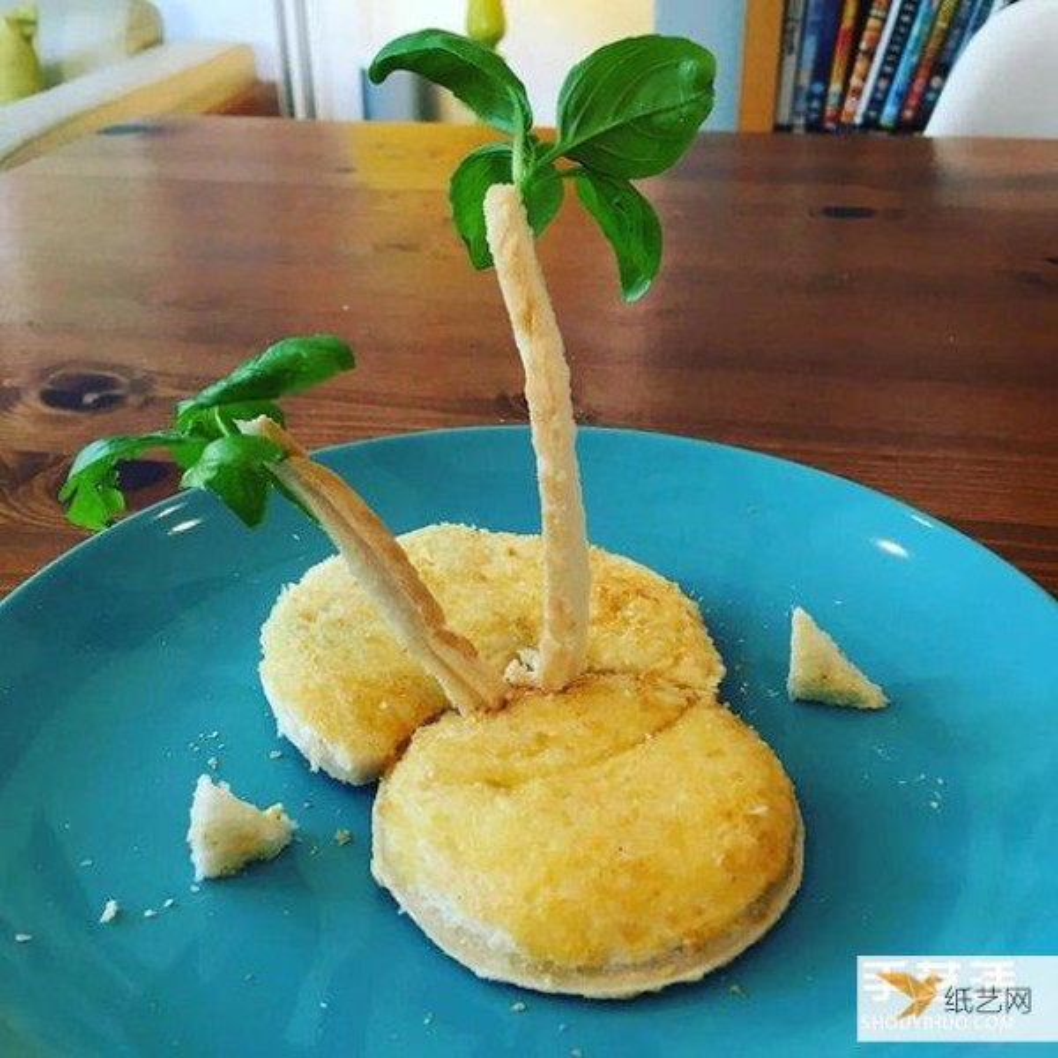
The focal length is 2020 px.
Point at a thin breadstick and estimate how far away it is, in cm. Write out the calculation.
Position in the image: (545, 438)
Edges: (514, 187), (573, 678)
Apparent span = sqrt((573 - 514)**2 + (678 - 187)**2) = 495 px
Actual span ~ 10.5 cm
Distance from the camera = focal length * actual span / apparent span = 2020 * 10.5 / 495 = 42.8 cm
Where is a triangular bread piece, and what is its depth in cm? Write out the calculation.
Position in the image: (826, 669)
Edges: (790, 633), (880, 707)
Apparent span = sqrt((880 - 790)**2 + (707 - 633)**2) = 117 px
Actual span ~ 2.7 cm
Distance from the camera = focal length * actual span / apparent span = 2020 * 2.7 / 117 = 46.6 cm
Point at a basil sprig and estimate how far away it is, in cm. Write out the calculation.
Position in the image: (591, 133)
Edges: (372, 80), (679, 154)
Apparent span = sqrt((679 - 372)**2 + (154 - 80)**2) = 316 px
Actual span ~ 6.5 cm
Distance from the camera = focal length * actual span / apparent span = 2020 * 6.5 / 316 = 41.6 cm
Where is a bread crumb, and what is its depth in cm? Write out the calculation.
Position in the image: (231, 831)
Edges: (191, 826), (291, 836)
Apparent span = sqrt((291 - 191)**2 + (836 - 826)**2) = 100 px
Actual span ~ 2.1 cm
Distance from the camera = focal length * actual span / apparent span = 2020 * 2.1 / 100 = 42.4 cm
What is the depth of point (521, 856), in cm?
41.0
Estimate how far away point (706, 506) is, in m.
0.541
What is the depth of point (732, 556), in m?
0.522
